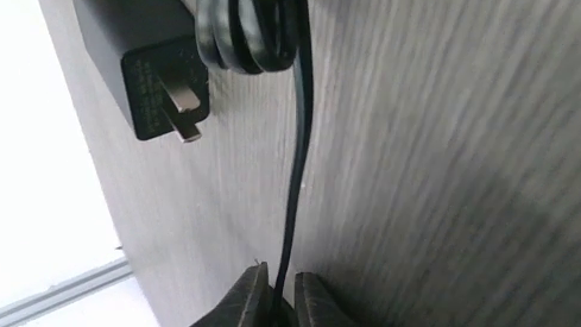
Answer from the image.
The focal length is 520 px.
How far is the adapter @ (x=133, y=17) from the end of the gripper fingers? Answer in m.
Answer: 0.087m
